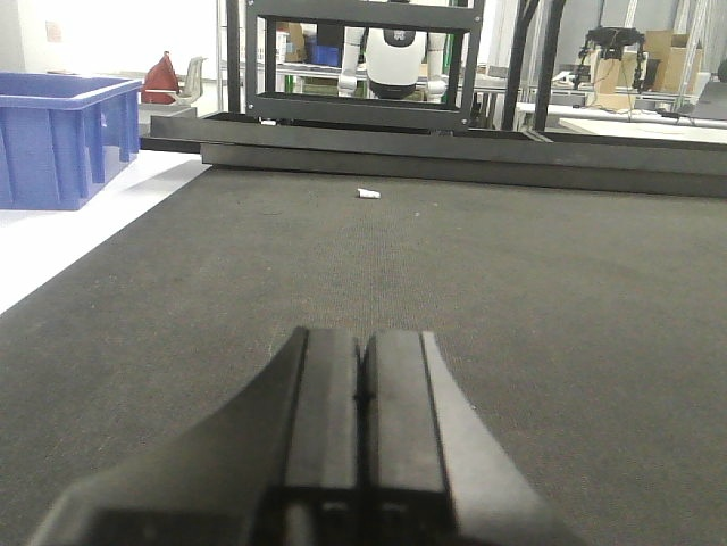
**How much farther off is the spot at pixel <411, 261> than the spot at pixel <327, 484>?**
53.3 cm

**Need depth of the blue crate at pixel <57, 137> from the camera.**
76.0 cm

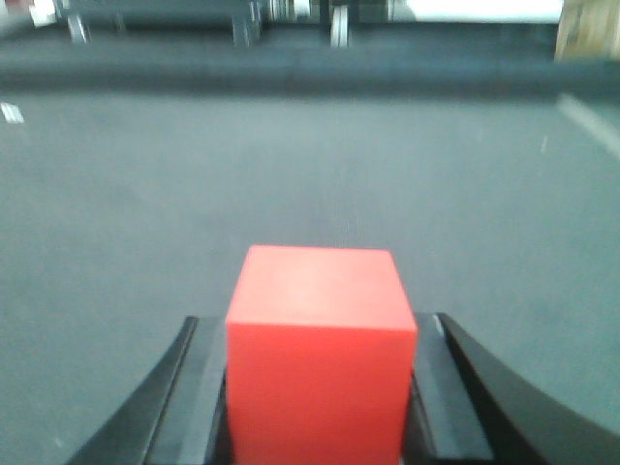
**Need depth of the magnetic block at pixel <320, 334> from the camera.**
8.4 cm

